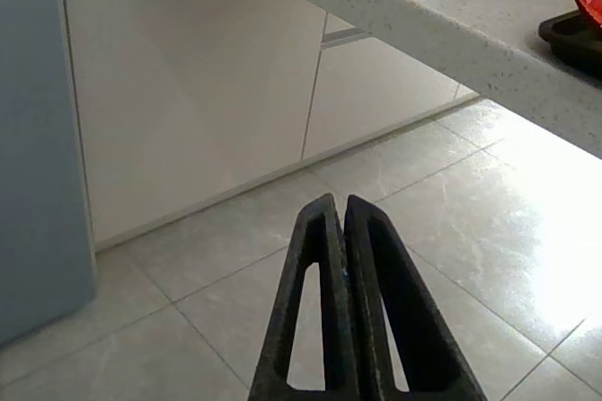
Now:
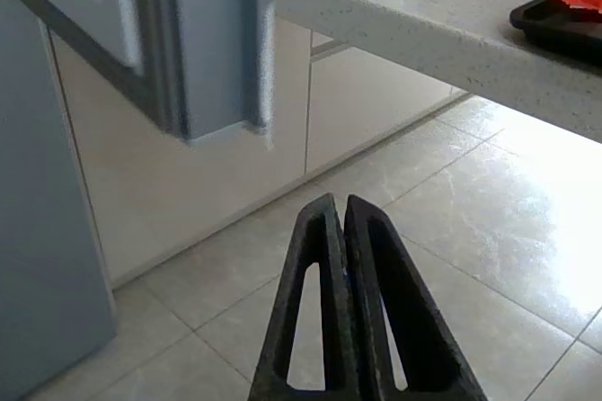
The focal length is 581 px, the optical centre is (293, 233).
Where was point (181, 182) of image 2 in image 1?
[178, 153]
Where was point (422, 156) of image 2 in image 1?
[419, 157]
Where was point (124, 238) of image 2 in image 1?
[113, 202]
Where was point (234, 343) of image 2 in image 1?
[212, 320]
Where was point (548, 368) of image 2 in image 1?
[517, 380]
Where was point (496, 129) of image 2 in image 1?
[494, 139]
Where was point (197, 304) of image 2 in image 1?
[179, 277]
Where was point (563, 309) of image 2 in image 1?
[539, 324]
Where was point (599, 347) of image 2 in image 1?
[569, 365]
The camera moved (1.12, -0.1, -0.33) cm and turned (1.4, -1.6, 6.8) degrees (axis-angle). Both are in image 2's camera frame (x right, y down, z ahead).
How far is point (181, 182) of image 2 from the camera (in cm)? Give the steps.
In image 1: (178, 153)
Lens distortion: small
Without the rotation = (178, 153) rotated by (-1.4, 1.6, -6.8) degrees = (187, 181)
Parallax in x = 187 - 181 = 6 px, too small to triangulate
Depth by eye ≈ 119.1 cm
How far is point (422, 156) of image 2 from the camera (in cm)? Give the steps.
In image 1: (419, 157)
Lens distortion: small
Without the rotation = (419, 157) rotated by (-1.4, 1.6, -6.8) degrees = (427, 156)
Parallax in x = 427 - 422 = 5 px, too small to triangulate
Depth by eye ≈ 173.2 cm
